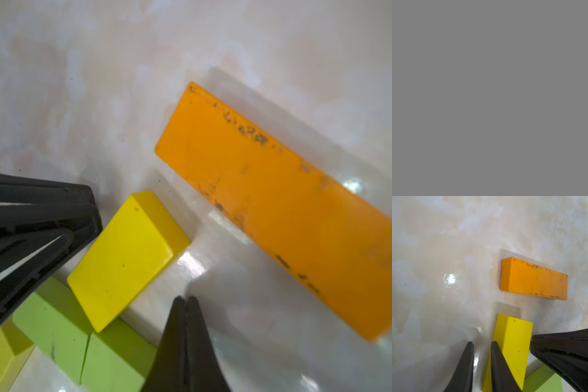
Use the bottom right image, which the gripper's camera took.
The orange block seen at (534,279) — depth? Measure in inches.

4.6

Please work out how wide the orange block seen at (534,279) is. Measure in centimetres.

2.8

